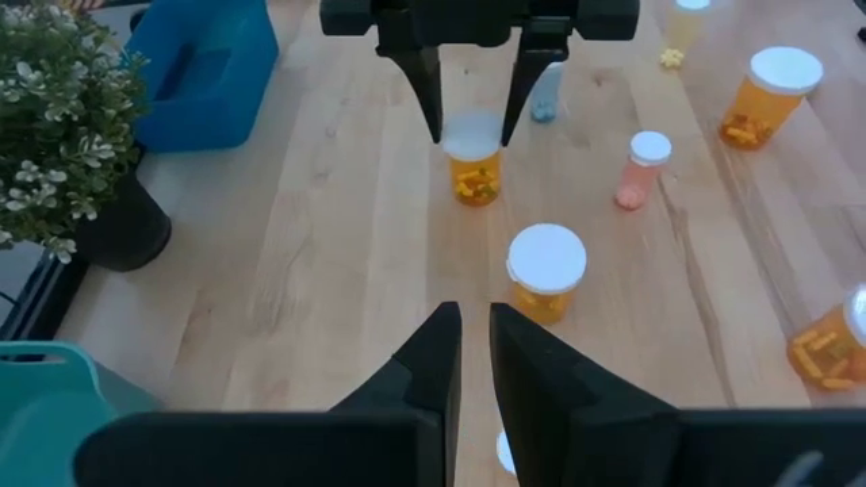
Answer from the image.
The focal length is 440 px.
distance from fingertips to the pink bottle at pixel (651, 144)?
Looks like 24.6 centimeters.
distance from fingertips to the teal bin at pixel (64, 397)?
Looks like 35.5 centimeters.
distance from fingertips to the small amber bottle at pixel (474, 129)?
Looks like 23.2 centimeters.
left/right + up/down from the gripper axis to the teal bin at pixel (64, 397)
To center the teal bin at pixel (64, 397) on the tool axis, the gripper moves 27.8 centimeters to the left and 15.2 centimeters down.
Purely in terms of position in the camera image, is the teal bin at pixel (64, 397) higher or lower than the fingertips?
The teal bin at pixel (64, 397) is lower in the camera image.
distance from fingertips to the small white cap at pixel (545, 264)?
Looks like 15.3 centimeters.
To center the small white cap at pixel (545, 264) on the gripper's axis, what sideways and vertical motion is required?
You'd move 5.2 centimeters to the right and 4.0 centimeters down.
